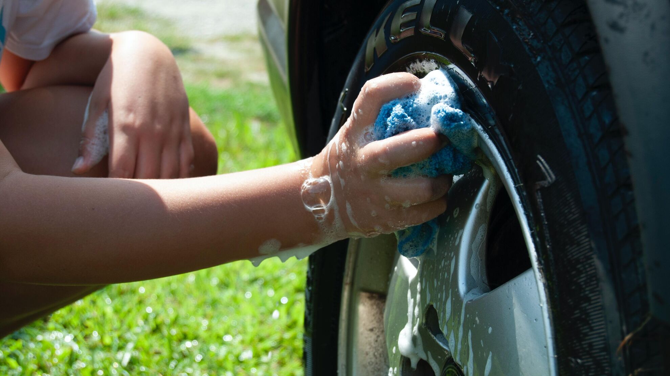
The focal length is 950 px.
Depth estimate for the blue sponge near (443, 161), please. Measure in mm. Answer in JSON. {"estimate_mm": 540}
